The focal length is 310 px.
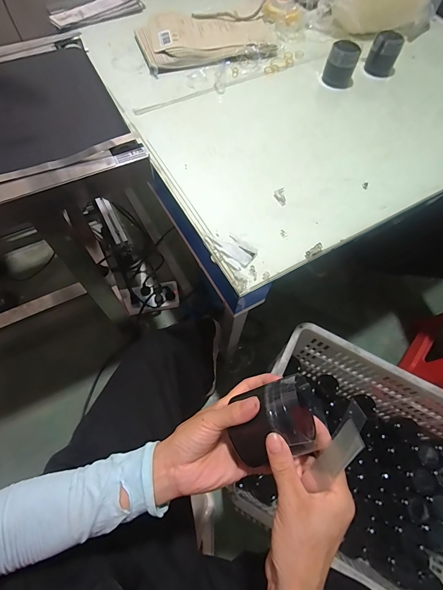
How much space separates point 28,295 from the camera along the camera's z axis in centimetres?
107.9

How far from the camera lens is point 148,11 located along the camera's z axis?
800 millimetres

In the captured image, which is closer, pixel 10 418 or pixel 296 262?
pixel 296 262

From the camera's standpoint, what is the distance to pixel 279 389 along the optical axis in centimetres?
28.6

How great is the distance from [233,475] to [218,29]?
0.948 metres

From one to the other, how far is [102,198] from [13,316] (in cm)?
48.2

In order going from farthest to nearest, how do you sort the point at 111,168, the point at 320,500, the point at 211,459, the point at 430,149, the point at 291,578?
the point at 430,149
the point at 111,168
the point at 211,459
the point at 320,500
the point at 291,578

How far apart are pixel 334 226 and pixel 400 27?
0.649 metres

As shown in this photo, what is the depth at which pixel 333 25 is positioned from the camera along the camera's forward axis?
79.4cm

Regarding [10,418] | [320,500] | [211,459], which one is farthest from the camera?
[10,418]

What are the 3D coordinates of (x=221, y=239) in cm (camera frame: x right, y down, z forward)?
(0.0, -9.7, 54.3)

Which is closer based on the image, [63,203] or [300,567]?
[300,567]

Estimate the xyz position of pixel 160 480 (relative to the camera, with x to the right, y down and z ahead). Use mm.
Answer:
(-55, 171, 281)

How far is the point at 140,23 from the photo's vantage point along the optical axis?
2.608ft

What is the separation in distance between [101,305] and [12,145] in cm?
61.8

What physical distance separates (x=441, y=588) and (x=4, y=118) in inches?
51.08

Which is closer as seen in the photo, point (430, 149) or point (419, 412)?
point (430, 149)

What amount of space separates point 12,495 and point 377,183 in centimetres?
72.8

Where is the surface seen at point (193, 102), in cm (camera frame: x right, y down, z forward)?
(-6.2, -42.3, 68.2)

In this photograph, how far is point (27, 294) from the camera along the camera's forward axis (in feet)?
3.542

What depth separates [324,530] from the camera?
229 mm

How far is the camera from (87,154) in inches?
18.97

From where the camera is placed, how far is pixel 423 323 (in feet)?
3.322
